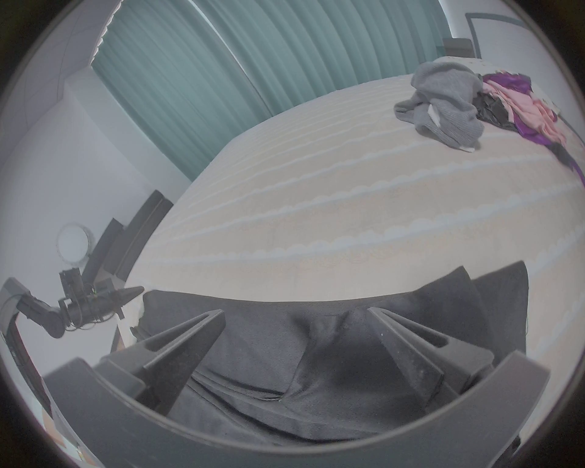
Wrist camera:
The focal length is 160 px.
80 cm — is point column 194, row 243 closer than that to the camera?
yes

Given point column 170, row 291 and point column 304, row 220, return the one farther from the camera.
point column 170, row 291

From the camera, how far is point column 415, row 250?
12.6 cm

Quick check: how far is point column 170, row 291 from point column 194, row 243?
12.0 cm

